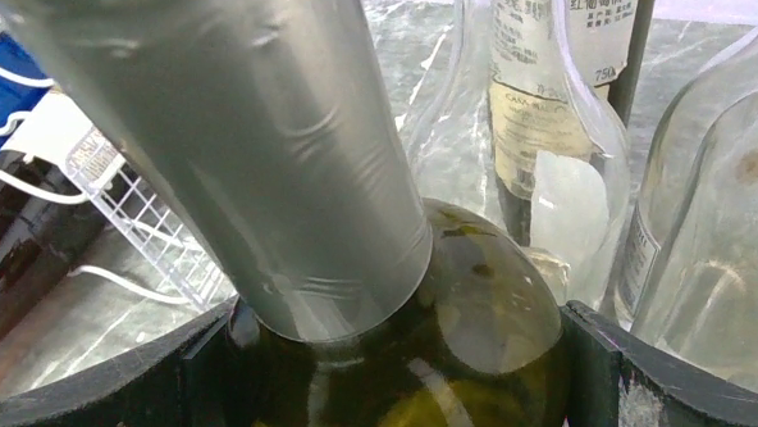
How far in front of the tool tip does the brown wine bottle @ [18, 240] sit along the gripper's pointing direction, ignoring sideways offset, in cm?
14 centimeters
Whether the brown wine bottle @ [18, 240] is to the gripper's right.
No
